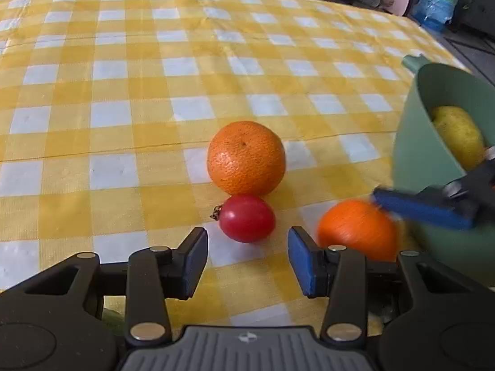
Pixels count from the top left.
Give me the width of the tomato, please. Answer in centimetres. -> 3.1 cm
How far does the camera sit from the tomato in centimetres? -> 17.5 cm
